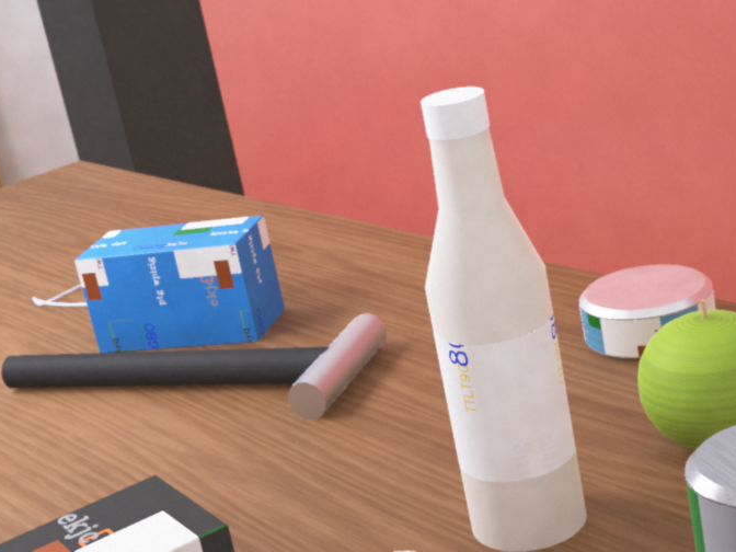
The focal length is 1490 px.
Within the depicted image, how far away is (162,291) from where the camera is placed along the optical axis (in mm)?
1113

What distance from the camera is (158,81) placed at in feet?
8.410

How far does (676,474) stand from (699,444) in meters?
0.021

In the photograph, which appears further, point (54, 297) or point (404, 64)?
point (404, 64)

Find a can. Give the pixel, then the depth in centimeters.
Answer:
(639,307), 93.6 centimeters

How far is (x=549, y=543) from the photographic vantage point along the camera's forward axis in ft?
2.479

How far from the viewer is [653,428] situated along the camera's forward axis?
85.5 centimetres

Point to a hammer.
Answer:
(215,367)

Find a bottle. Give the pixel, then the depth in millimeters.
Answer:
[496, 343], 718 millimeters

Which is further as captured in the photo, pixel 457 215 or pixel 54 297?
pixel 54 297

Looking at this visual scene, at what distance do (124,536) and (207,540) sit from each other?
47 mm

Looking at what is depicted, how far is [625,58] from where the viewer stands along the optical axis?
51.83 inches

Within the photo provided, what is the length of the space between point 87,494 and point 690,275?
409 mm

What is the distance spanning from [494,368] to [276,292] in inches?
17.58

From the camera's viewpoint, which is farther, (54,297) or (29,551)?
(54,297)

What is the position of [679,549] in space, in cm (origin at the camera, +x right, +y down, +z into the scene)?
(15.2, 13.3, 73.1)

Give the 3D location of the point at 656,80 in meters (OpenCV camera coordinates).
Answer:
(0.249, -0.169, 1.296)

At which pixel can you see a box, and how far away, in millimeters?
(181, 285), 1106 millimeters

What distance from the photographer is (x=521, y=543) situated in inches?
29.73

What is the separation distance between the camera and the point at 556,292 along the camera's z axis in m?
1.083

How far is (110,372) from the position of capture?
1.061 metres
